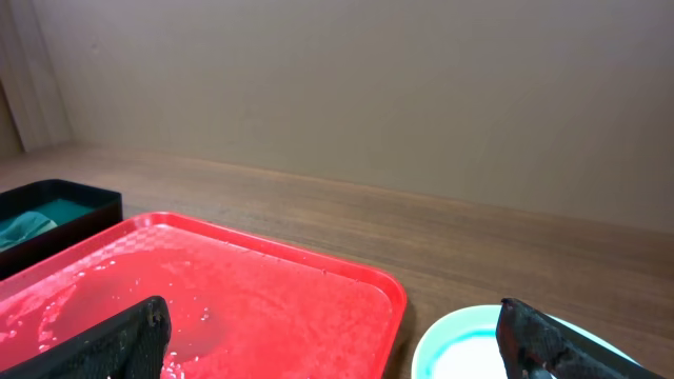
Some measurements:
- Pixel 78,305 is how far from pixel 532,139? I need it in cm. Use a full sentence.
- From pixel 532,139 to pixel 78,305 it is 63.4 cm.
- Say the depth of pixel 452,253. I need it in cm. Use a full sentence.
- In this image, the depth of pixel 452,253 is roughly 45.5 cm.
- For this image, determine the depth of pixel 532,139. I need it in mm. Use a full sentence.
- Pixel 532,139 appears at a camera distance of 529 mm.
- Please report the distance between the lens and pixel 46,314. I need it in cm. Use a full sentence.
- The distance between the lens and pixel 46,314 is 34.1 cm.
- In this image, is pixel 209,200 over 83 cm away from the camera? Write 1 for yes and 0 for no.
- 0
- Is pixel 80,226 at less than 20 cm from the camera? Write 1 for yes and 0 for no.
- 0
